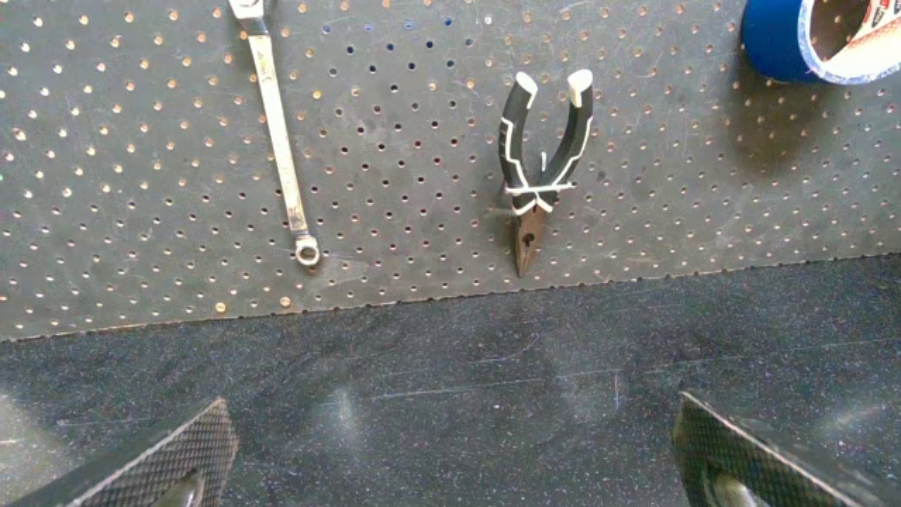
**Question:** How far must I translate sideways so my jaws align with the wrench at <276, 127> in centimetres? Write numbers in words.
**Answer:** Thirteen centimetres to the left

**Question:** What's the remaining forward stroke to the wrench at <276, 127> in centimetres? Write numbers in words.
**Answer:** Twenty-three centimetres

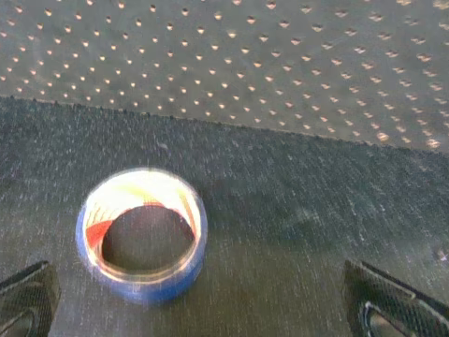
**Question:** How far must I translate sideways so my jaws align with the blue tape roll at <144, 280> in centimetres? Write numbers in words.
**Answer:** Four centimetres to the left

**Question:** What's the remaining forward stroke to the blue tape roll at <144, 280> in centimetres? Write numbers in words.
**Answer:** Seven centimetres

